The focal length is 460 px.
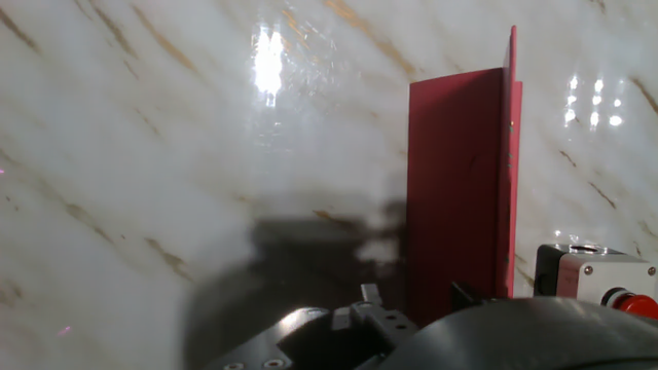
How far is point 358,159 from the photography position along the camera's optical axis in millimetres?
420

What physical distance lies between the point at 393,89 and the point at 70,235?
30.6cm

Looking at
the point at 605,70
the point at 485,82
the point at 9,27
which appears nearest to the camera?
the point at 485,82

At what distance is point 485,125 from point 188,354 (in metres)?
0.321

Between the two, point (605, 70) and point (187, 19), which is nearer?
point (187, 19)

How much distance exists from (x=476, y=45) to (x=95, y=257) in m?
0.383

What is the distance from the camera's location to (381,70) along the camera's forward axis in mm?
413

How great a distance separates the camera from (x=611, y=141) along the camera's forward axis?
445 millimetres

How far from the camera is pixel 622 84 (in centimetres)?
44.0

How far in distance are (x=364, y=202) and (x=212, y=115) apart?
0.155m

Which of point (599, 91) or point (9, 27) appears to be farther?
point (599, 91)

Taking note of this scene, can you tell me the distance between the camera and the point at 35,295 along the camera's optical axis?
1.308 feet

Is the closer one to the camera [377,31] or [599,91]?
[377,31]

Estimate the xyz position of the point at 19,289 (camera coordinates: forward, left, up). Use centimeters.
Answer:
(39.6, 26.9, -8.7)

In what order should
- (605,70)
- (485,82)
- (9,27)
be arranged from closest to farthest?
1. (485,82)
2. (9,27)
3. (605,70)

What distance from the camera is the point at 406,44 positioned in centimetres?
41.3

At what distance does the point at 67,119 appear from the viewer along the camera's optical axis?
38.6cm

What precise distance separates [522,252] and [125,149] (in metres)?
0.371

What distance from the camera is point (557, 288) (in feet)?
1.351

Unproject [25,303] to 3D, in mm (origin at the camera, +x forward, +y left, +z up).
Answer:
(398, 265, -100)

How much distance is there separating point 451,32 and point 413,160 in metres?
0.119

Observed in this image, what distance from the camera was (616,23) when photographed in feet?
1.419

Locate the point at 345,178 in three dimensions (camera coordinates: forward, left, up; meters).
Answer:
(0.420, -0.009, 0.008)
